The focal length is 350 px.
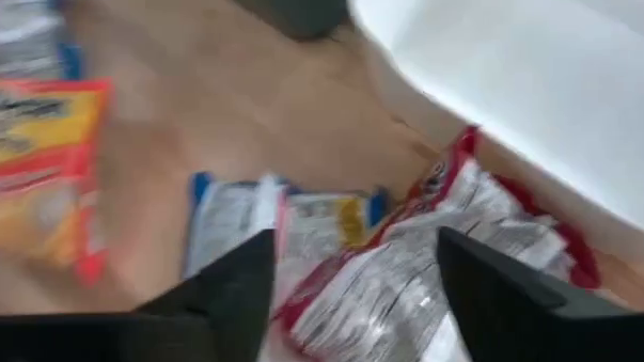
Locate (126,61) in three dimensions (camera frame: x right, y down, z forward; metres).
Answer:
(-0.145, -0.088, 0.256)

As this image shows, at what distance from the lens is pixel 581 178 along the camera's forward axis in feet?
0.61

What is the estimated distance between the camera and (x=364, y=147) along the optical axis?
8.41 inches

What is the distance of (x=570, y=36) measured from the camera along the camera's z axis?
8.09 inches

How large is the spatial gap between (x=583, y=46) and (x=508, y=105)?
58 mm

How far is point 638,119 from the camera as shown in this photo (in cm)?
18.8

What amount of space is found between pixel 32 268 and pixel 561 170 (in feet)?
1.10

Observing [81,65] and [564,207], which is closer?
[564,207]

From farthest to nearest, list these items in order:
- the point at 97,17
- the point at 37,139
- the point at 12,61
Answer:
1. the point at 97,17
2. the point at 12,61
3. the point at 37,139

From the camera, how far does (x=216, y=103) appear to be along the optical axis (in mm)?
237

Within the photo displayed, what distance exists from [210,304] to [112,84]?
25.2 centimetres

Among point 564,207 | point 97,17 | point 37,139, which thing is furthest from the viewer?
point 97,17

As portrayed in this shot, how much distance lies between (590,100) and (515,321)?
18.8cm

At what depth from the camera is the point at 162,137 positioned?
9.35 inches

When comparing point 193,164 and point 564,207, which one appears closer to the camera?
point 564,207

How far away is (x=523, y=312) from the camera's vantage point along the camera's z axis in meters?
0.07

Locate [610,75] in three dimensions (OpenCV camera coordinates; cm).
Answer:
(16.7, -6.1, 19.7)

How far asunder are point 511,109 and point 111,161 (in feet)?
0.86

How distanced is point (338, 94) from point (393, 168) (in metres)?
0.06

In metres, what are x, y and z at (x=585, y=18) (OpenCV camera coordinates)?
(0.160, -0.098, 0.206)

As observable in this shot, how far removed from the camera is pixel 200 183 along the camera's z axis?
22.4 centimetres

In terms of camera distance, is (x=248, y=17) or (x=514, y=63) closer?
(x=514, y=63)

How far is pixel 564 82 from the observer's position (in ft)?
0.66
